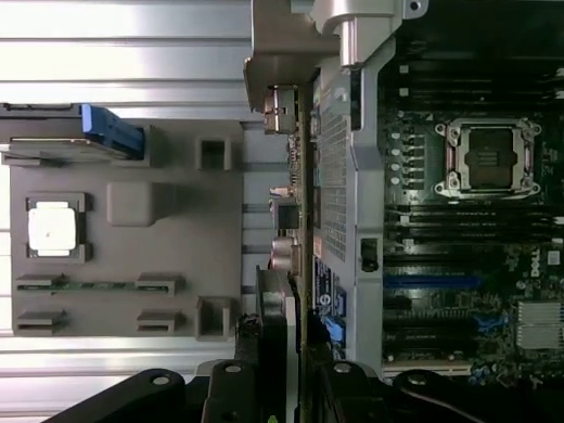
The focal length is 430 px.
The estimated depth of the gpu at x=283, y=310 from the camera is 0.139 m.
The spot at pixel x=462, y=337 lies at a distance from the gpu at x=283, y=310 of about 0.339 m.
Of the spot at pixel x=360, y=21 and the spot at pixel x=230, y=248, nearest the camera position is the spot at pixel x=360, y=21.
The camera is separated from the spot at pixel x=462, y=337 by 0.417 m.
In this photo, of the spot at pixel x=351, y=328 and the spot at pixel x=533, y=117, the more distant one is the spot at pixel x=533, y=117.
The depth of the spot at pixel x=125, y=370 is 0.408 m.
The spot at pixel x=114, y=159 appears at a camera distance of 0.358 m.
